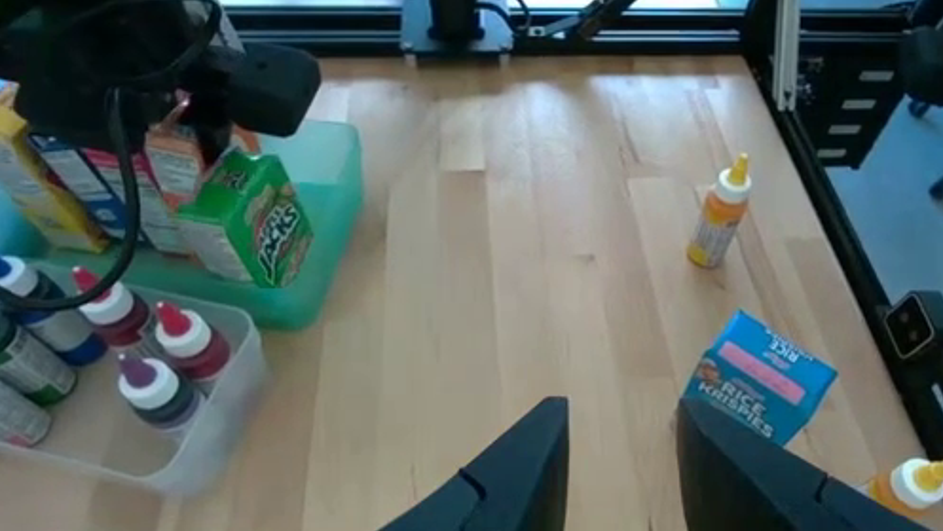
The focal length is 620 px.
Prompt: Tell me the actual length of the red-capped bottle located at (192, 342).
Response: about 5.5 cm

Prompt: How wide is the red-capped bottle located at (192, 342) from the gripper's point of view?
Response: about 3.2 cm

